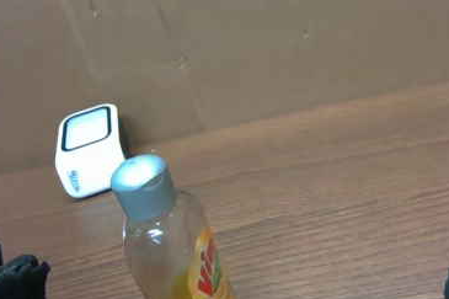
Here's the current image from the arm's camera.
Q: Along the approach axis only, how far from the fingertips to the bottle?
1. 13.7 cm
2. 9.7 cm
3. 5.0 cm
4. 6.9 cm
A: 2
Q: Please say if the bottle is on the left or right of the tool.
1. left
2. right
A: 1
